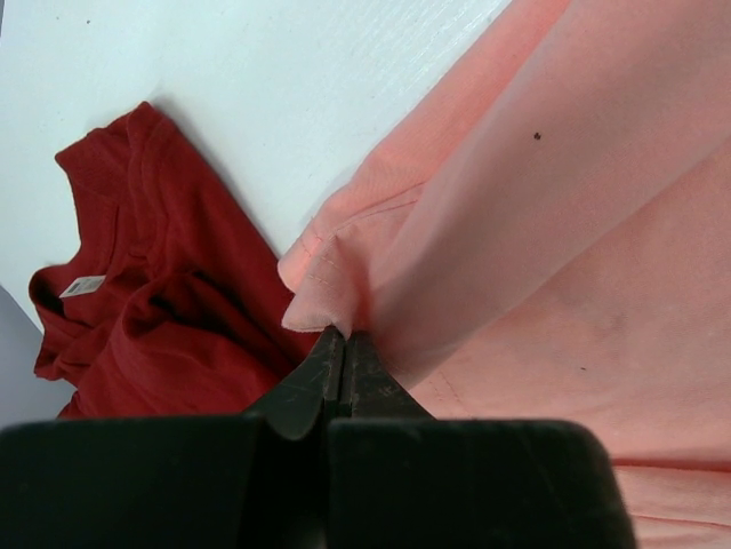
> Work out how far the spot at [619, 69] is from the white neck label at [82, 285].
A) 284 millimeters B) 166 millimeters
A
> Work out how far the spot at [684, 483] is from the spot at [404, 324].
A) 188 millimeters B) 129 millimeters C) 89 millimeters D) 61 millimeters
C
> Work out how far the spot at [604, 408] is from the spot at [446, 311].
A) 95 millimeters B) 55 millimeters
B
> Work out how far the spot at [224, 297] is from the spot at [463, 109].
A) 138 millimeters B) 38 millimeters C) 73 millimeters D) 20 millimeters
A
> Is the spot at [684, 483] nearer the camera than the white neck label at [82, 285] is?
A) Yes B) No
A
